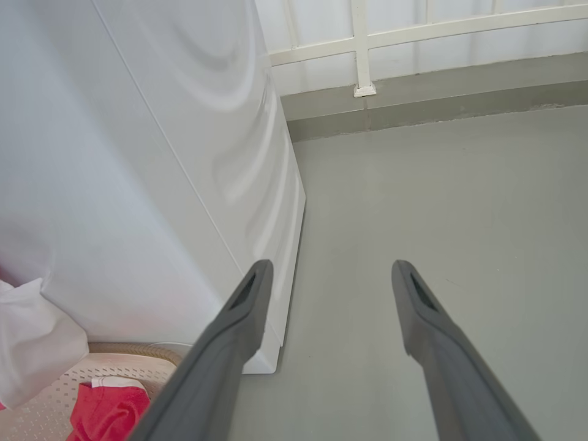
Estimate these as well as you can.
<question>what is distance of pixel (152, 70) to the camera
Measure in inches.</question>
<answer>Its depth is about 10.0 inches.</answer>
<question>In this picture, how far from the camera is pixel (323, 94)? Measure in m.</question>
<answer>The depth is 1.193 metres.</answer>
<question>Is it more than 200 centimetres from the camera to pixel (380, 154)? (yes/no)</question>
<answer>No</answer>
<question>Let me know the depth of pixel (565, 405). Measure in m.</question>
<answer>Approximately 0.323 metres.</answer>
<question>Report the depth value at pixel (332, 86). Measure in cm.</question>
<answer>Roughly 119.4 centimetres.</answer>
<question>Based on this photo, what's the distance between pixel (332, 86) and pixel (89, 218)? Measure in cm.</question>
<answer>Around 111.8 centimetres, point to point.</answer>
